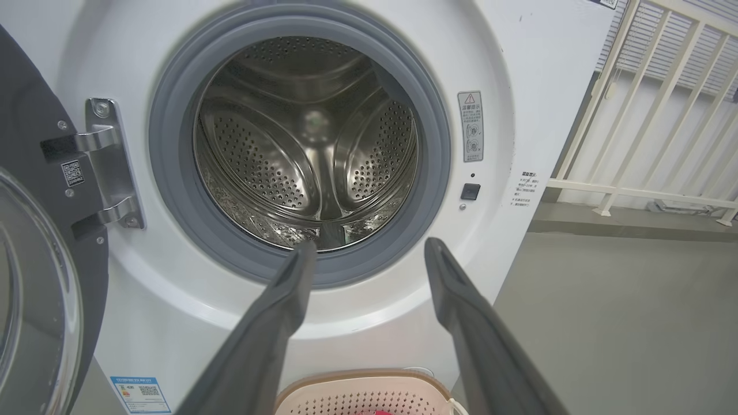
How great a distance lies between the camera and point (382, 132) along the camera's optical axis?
1.961ft

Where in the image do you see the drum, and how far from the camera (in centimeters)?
(311, 144), 65.3 centimeters

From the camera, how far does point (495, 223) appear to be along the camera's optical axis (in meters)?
0.367

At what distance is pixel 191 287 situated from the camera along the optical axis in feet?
1.184

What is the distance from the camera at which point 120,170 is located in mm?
276

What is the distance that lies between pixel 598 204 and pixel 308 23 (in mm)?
1761

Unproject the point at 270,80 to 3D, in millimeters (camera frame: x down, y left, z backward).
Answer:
(-235, 190, -549)

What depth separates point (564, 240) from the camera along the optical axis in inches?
50.54

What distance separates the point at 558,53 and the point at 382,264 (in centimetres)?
31.7

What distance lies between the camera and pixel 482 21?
0.261 m

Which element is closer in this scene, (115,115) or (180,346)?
(115,115)

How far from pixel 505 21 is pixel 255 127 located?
0.497 meters

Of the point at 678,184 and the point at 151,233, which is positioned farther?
the point at 678,184

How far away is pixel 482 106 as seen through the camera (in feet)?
1.025

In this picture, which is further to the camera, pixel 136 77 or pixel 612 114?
pixel 612 114

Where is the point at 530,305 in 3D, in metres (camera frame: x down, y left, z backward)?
(0.325, -0.504, -0.862)

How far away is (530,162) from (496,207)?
67mm

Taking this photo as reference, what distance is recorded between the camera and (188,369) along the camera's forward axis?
15.88 inches
